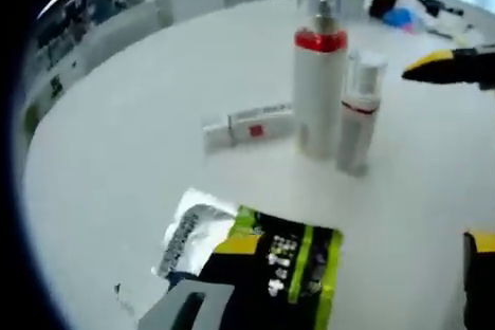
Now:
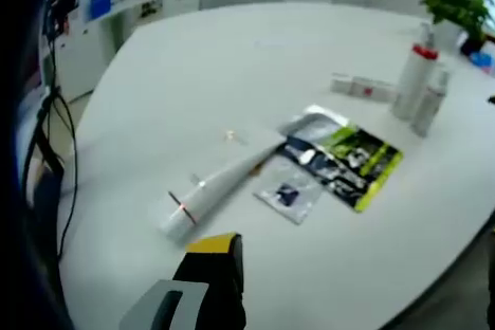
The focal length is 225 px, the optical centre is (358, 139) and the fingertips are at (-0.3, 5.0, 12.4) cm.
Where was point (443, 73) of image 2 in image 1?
[365, 71]
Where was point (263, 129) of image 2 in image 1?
[141, 273]
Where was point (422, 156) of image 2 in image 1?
[369, 211]
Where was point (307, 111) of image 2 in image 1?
[182, 209]
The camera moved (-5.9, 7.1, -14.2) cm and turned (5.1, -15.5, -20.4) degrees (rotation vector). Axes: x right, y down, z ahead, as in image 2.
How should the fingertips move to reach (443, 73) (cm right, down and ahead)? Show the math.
In image 1: (365, 71)
Lens distortion: too large to triangulate
Depth by eye ≈ 29.6 cm
Right of the camera ≈ 12.2 cm
Down from the camera ≈ -9.5 cm
From the fingertips = (right, down, depth) - fingertips = (12.2, -9.5, 29.6) - (-0.3, 5.0, 12.4) = (12.5, -14.5, 17.2) cm
Between the fingers? no
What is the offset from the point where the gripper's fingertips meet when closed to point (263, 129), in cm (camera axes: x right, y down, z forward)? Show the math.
In image 1: (141, 273)
Lens distortion: too large to triangulate
Depth by eye ≈ 27.8 cm
Right of the camera ≈ -12.5 cm
Down from the camera ≈ -1.4 cm
From the fingertips = (right, down, depth) - fingertips = (-12.5, -1.4, 27.8) - (-0.3, 5.0, 12.4) = (-12.2, -6.4, 15.4) cm
Between the fingers? no
